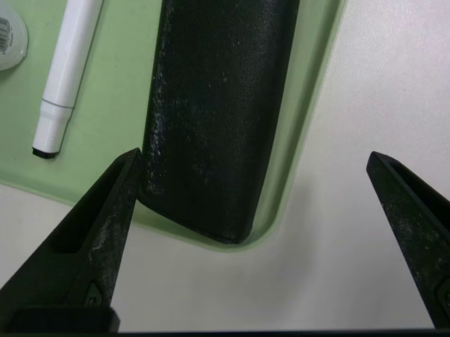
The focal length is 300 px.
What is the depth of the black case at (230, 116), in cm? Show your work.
Real size ~ 6.7 cm
Opposite edges: (148, 102), (276, 124)
Apparent size = sqrt((276 - 148)**2 + (124 - 102)**2) = 130 px
Distance from the camera = focal length * real size / apparent size = 300 * 6.7 / 130 = 15.5 cm
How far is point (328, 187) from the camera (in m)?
0.18
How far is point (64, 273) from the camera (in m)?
0.07
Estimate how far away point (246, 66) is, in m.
0.14
